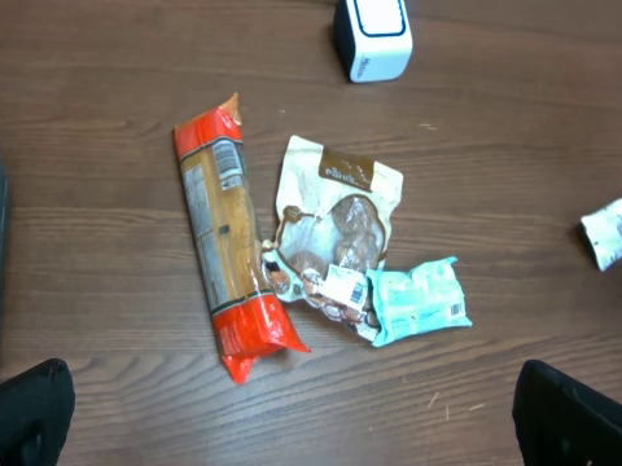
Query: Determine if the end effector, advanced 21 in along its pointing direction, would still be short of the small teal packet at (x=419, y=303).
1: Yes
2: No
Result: 2
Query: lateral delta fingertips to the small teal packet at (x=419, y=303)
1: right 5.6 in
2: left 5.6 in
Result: 1
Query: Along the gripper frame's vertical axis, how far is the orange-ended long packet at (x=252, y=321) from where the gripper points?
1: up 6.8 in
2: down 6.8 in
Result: 2
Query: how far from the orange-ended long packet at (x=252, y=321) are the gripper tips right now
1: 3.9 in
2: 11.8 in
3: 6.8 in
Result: 2
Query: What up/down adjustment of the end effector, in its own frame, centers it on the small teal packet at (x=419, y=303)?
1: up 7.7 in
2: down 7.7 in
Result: 2
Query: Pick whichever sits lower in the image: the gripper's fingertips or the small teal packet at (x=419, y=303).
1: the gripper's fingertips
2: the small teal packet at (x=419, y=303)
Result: 1
